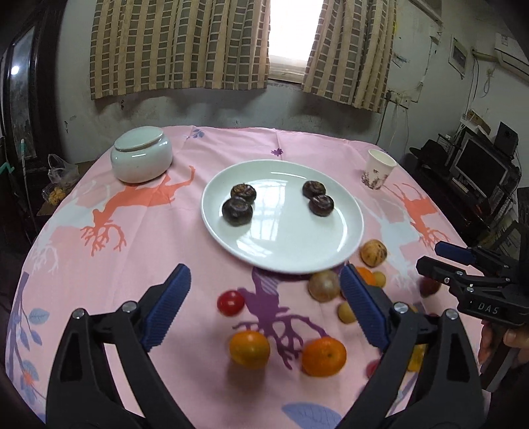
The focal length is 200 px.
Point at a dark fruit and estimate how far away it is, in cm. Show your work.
Location: (237, 212)
Endpoints: (226, 201), (248, 223)
Apparent size = √((248 - 226)² + (223 - 201)²) = 31 px
True size ≈ 4.5 cm
Depth = focal length · true size / apparent size = 200 · 4.5 / 31 = 29.0 cm
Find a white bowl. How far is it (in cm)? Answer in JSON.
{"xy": [142, 154], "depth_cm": 31.5}
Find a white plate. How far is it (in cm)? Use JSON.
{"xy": [283, 239], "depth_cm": 28.9}
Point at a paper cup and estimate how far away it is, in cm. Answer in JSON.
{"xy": [381, 164], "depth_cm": 36.9}
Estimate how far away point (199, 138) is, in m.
0.496
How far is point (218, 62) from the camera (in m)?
0.628
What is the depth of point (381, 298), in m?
0.075
